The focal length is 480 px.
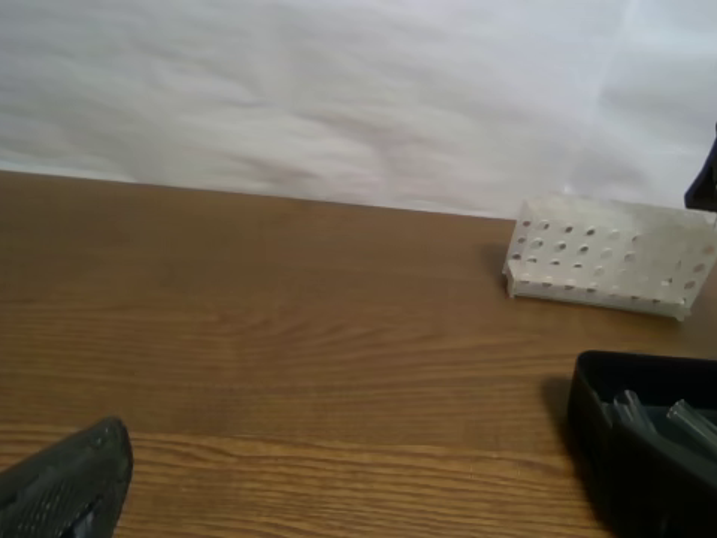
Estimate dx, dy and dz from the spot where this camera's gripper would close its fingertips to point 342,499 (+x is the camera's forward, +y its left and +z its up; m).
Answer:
(0.179, 0.010, -0.096)

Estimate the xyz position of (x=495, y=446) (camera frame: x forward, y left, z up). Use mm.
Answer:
(318, -91, -117)

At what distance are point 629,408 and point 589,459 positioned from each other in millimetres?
57

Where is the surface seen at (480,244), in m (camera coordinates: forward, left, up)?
(0.574, -0.145, 0.029)

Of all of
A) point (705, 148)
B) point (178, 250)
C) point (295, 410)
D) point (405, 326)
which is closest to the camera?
point (295, 410)

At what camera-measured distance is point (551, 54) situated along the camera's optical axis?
543 millimetres

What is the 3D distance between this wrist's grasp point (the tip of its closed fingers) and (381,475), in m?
0.214

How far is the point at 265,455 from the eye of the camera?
0.296 metres

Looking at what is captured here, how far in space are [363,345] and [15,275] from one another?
315mm

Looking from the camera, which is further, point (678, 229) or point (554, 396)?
point (678, 229)

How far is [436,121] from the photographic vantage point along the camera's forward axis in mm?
584

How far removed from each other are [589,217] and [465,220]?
7.53 inches

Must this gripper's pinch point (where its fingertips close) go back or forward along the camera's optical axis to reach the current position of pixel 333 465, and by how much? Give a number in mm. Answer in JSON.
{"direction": "forward", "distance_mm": 198}

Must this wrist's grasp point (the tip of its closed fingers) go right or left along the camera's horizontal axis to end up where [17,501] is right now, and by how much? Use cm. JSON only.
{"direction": "left", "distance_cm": 5.0}

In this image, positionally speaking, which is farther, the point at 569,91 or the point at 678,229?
the point at 569,91

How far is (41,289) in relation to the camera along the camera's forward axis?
0.416 metres

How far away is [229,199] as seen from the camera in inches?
23.91

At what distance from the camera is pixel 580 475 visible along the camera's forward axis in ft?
0.995

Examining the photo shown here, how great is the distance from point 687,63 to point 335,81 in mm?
406

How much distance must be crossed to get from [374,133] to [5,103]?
17.38 inches

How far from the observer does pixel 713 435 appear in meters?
0.334

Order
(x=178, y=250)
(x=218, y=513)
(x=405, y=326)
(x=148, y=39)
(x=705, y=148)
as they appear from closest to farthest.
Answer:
(x=218, y=513), (x=405, y=326), (x=178, y=250), (x=148, y=39), (x=705, y=148)

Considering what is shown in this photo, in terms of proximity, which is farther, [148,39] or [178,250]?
[148,39]

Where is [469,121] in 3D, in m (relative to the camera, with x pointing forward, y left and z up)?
(0.583, -0.135, 0.178)

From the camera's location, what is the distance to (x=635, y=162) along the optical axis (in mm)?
605

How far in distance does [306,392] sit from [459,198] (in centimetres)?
38.1

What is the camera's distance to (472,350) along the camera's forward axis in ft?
1.319
